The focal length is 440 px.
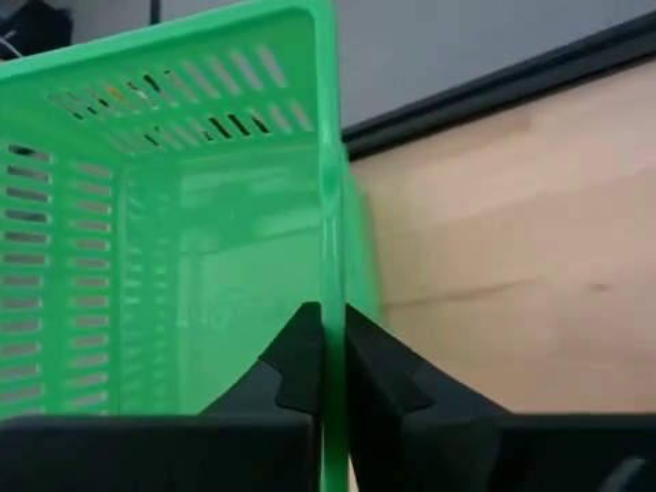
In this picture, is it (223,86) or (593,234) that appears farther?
(593,234)

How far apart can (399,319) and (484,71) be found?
0.185 m

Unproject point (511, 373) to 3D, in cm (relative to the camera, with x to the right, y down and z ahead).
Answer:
(11.1, 7.8, 27.9)

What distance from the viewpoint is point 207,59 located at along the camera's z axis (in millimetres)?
126

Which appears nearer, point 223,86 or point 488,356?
point 223,86

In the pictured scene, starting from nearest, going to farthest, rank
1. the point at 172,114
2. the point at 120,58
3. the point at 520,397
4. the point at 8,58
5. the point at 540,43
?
the point at 120,58, the point at 172,114, the point at 520,397, the point at 540,43, the point at 8,58

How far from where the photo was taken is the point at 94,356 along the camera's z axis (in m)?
0.164

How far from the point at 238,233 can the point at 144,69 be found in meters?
0.067

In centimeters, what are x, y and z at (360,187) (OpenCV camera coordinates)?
(2.4, -4.5, 34.8)

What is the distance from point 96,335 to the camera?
0.544ft

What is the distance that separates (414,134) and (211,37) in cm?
23.6

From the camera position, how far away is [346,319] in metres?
0.094

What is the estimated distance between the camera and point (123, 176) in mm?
182

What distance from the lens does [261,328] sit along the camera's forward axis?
0.164m

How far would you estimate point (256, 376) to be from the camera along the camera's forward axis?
2.66 inches

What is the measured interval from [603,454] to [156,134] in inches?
6.47

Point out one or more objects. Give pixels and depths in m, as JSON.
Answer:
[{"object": "green slotted plastic basket", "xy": [142, 224], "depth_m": 0.180}]

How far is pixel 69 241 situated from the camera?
160 millimetres
